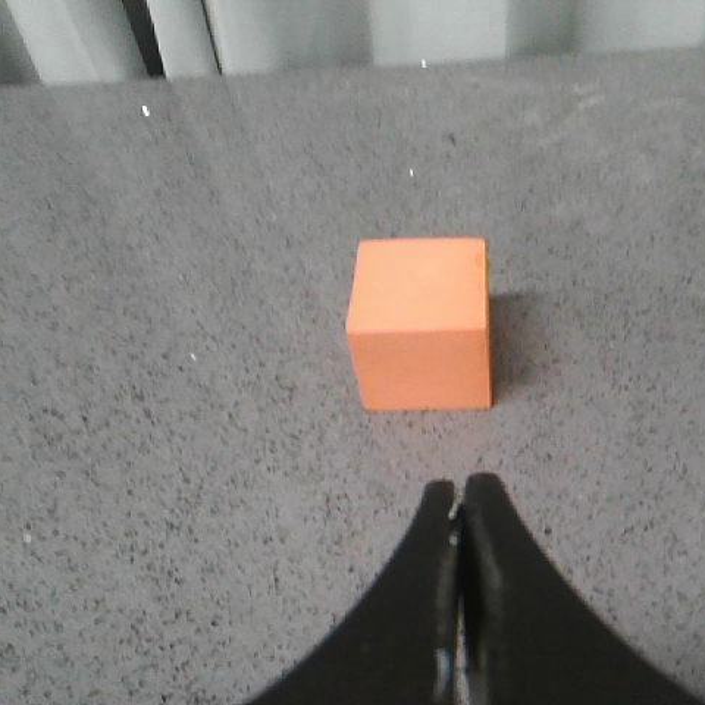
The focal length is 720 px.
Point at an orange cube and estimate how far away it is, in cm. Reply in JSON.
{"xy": [417, 309], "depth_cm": 31.2}
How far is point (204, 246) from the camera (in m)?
0.44
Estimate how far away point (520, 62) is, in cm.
56.9
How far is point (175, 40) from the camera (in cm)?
56.1
